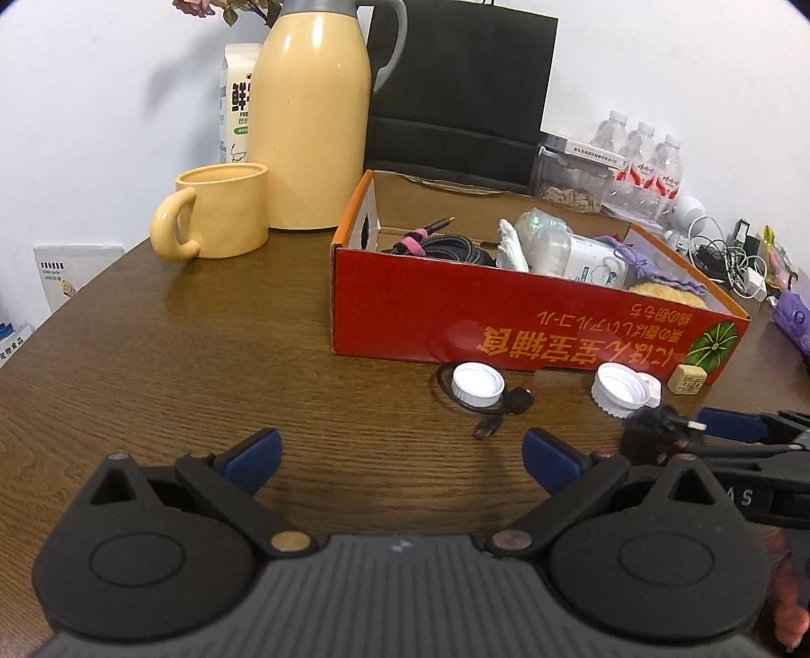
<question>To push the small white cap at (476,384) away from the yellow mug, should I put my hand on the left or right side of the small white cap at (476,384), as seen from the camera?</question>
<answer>left</answer>
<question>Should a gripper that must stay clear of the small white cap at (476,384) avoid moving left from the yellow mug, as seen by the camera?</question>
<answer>no</answer>
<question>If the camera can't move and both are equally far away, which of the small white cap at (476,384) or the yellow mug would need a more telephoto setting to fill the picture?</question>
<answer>the small white cap</answer>
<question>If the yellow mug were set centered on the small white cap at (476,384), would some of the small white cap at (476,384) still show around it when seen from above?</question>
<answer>no</answer>
